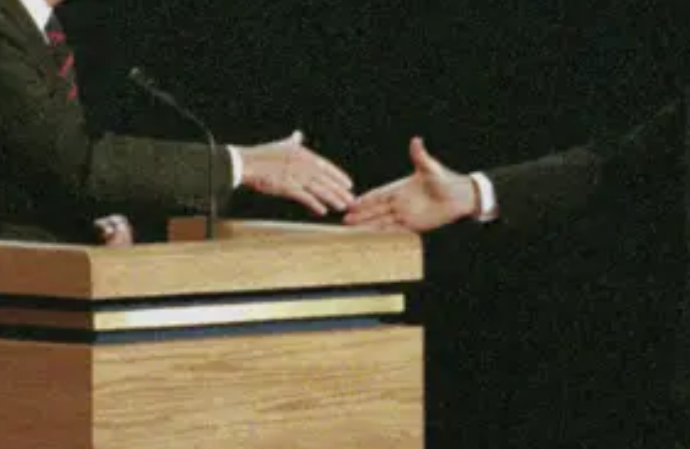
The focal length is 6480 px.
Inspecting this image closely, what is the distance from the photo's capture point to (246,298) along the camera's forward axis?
343 inches

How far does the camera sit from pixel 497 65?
37.2ft

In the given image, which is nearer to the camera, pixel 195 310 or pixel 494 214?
pixel 195 310

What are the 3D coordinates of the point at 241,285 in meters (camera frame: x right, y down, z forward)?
(-0.14, 0.08, 8.68)

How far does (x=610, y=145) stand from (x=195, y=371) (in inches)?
101

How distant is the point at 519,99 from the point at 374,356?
2499 mm

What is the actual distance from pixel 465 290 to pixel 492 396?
0.20 meters

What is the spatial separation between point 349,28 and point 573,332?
0.70 metres

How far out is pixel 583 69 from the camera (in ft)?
37.1

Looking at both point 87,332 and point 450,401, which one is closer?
point 87,332

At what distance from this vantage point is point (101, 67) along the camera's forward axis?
11.4 meters

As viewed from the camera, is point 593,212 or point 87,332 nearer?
point 87,332

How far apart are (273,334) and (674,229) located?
2.81 m

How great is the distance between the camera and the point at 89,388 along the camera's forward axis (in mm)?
8357

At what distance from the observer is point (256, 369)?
8682 millimetres

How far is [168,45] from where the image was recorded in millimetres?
11370

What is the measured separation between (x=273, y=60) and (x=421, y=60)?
26 centimetres

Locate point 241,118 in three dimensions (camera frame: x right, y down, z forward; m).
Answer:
(-0.18, -0.19, 11.42)

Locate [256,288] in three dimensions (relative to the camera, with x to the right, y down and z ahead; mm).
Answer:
(-119, 86, 8722)

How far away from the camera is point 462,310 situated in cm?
1159

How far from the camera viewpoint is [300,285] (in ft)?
28.9
